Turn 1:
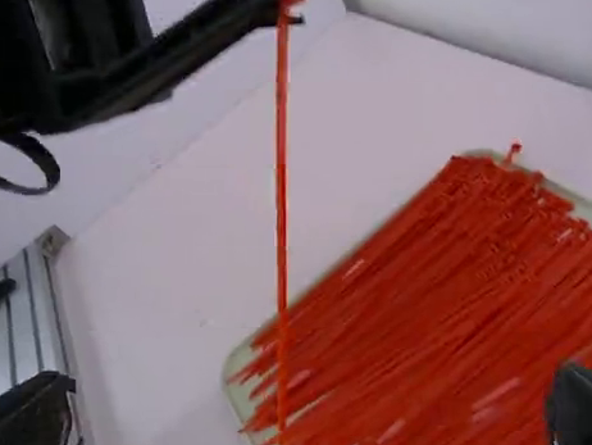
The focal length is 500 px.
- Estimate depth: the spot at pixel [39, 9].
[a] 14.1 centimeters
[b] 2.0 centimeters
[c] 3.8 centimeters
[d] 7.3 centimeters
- a
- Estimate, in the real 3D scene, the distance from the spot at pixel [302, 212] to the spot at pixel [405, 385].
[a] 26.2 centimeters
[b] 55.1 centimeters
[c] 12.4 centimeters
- a
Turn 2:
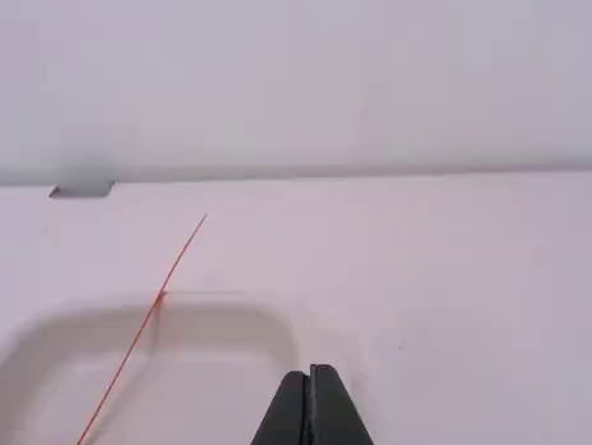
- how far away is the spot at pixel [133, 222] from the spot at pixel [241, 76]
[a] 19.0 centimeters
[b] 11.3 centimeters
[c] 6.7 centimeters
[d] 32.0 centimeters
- a
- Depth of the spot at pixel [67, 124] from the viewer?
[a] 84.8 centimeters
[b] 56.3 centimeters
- b
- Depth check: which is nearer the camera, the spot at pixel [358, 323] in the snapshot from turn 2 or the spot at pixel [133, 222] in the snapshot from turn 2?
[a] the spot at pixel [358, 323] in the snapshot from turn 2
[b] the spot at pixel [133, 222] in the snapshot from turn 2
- a
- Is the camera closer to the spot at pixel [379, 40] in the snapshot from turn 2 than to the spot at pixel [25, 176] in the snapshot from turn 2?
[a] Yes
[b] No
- a
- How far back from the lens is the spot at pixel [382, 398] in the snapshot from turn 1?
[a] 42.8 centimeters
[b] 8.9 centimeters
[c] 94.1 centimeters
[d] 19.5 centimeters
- a
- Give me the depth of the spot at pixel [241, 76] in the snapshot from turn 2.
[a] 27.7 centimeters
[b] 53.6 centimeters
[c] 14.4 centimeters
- b
